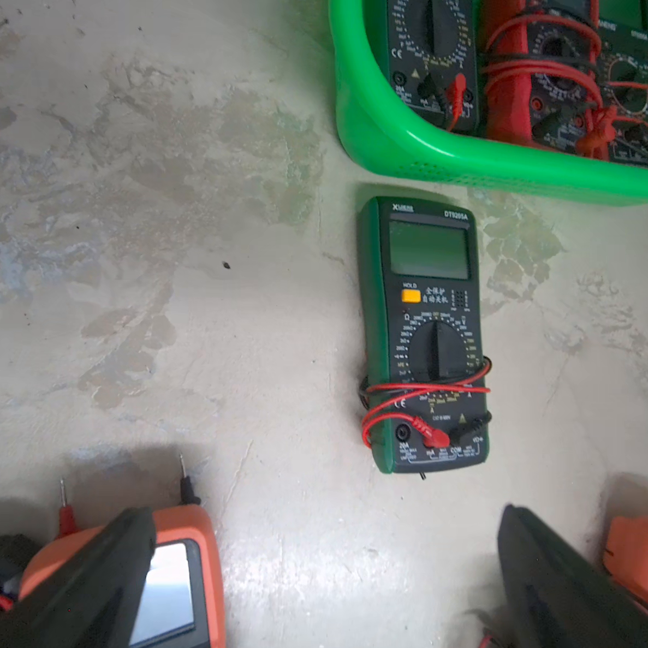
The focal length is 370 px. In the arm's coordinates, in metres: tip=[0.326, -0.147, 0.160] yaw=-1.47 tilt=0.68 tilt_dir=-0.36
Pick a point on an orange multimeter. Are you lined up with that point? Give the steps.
Orange multimeter: pixel (179, 619)
Where the gripper would land if it went straight down: (254, 436)
Error right in the image ≈ -0.037 m
Error up in the image ≈ -0.069 m
Image right, in the arm's axes = (cos(yaw), sin(yaw)) = (cos(-1.47), sin(-1.47)) = (0.101, -0.995)
Image up, in the arm's axes = (-sin(yaw), cos(yaw)) = (0.995, 0.101)
Move = error right × image right + error up × image up = -0.037 × (0.101, -0.995) + (-0.069) × (0.995, 0.101) = (-0.072, 0.030) m
Goal = tip + move = (0.326, -0.147) + (-0.072, 0.030) = (0.254, -0.117) m
Distance to move = √((-0.072)² + 0.030²) = 0.078 m
Lined up (within 0.02 m)? 0.078 ≥ 0.02, so no
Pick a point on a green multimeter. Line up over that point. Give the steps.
Green multimeter: pixel (416, 237)
Where the gripper would land if it went straight down: (254, 436)
Error right in the image ≈ 0.101 m
Error up in the image ≈ 0.120 m
Image right, in the arm's axes = (cos(yaw), sin(yaw)) = (cos(-1.47), sin(-1.47)) = (0.101, -0.995)
Image up, in the arm's axes = (-sin(yaw), cos(yaw)) = (0.995, 0.101)
Move = error right × image right + error up × image up = 0.101 × (0.101, -0.995) + 0.120 × (0.995, 0.101) = (0.130, -0.088) m
Goal = tip + move = (0.326, -0.147) + (0.130, -0.088) = (0.456, -0.235) m
Distance to move = √(0.130² + (-0.088)²) = 0.157 m
Lined up before the move (within 0.02 m)? 0.157 ≥ 0.02, so no
